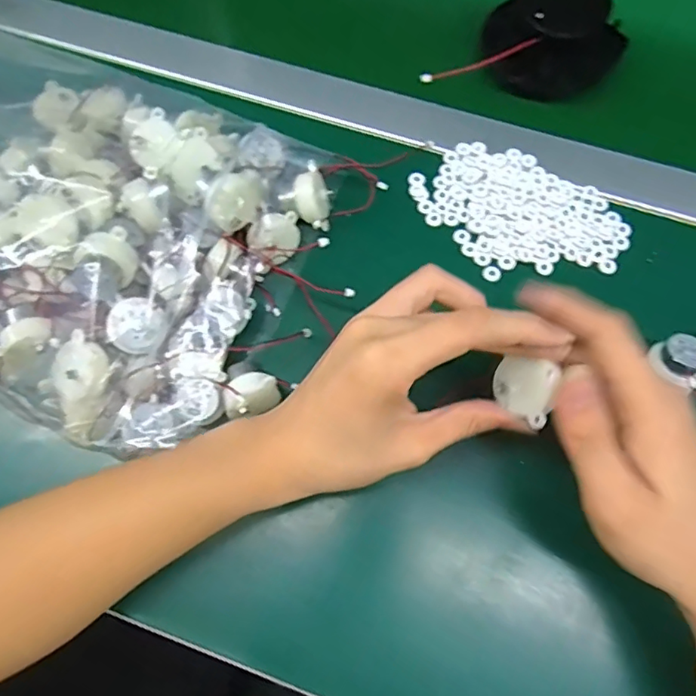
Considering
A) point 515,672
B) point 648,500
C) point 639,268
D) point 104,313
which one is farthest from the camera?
point 639,268

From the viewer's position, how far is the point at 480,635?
1.091ft

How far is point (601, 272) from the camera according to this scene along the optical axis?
36.0cm

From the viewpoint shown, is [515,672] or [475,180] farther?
[475,180]

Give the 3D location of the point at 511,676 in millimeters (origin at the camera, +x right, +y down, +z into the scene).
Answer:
(96, 194, 324)

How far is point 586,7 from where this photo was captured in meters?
0.380

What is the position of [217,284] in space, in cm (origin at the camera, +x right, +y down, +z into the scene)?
(-7.3, -3.5, 30.8)

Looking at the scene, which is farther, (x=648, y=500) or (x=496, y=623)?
(x=496, y=623)

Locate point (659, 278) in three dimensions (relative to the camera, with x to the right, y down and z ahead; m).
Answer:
(0.202, -0.045, 0.357)

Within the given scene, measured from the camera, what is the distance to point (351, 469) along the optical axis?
0.866 feet

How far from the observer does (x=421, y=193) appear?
0.378m

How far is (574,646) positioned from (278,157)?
0.349 meters

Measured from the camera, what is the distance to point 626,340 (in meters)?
0.250

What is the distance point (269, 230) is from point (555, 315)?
175 millimetres

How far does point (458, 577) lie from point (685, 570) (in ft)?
0.475

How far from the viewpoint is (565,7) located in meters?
0.382

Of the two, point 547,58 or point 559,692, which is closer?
point 559,692

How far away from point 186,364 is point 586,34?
13.82 inches

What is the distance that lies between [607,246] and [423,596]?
0.256 metres

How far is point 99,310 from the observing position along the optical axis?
0.289 m

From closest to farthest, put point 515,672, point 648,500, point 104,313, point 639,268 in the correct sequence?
point 648,500 < point 104,313 < point 515,672 < point 639,268

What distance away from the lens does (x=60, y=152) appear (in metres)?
0.330

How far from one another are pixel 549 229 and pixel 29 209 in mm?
310
